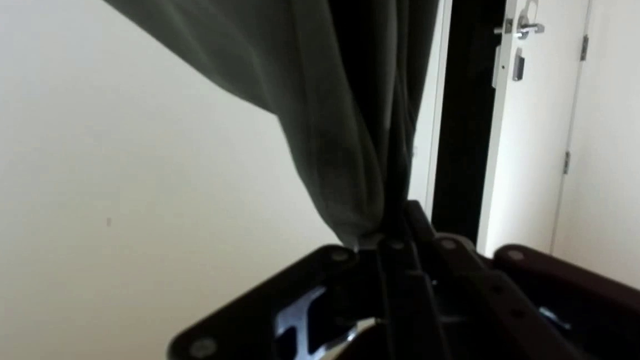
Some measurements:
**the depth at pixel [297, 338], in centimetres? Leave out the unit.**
10.7

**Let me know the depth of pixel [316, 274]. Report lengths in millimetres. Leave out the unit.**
111

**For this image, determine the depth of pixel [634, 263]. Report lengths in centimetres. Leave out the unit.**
192.5

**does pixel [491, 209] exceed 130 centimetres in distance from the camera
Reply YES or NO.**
YES

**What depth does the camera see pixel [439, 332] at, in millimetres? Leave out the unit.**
80

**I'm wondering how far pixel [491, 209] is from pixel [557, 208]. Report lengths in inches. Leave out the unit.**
28.0

